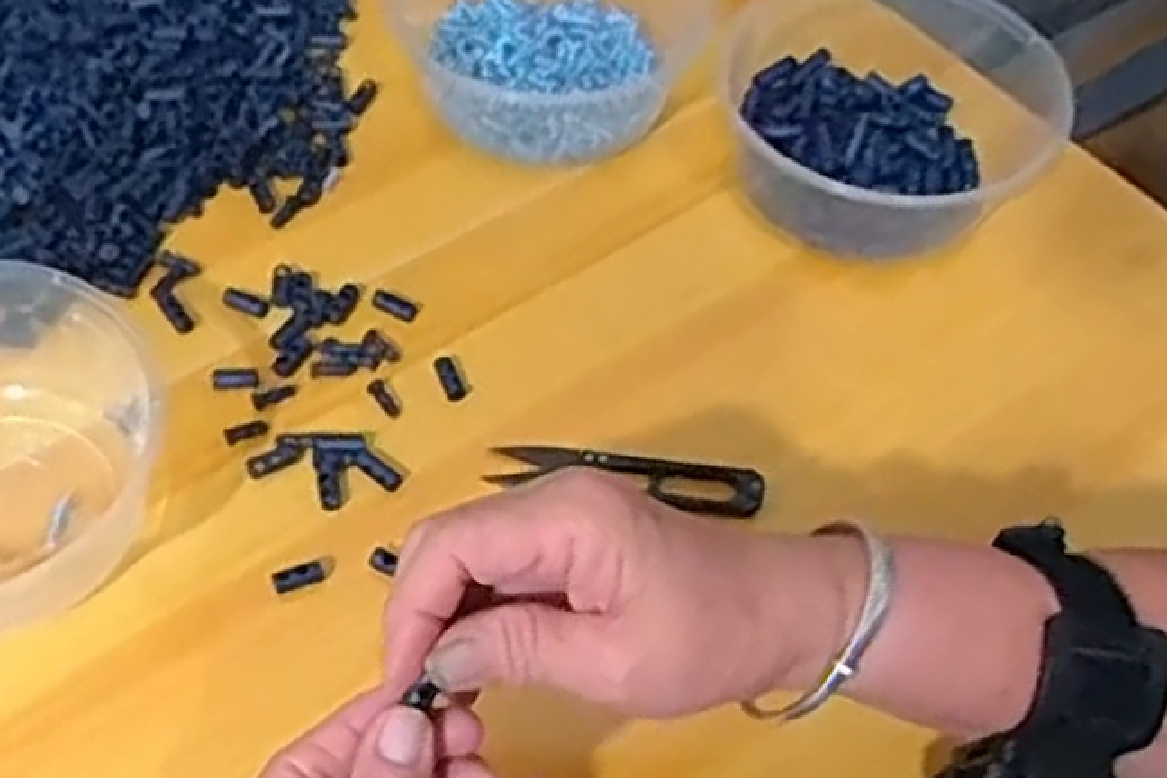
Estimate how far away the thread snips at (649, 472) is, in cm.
47.2
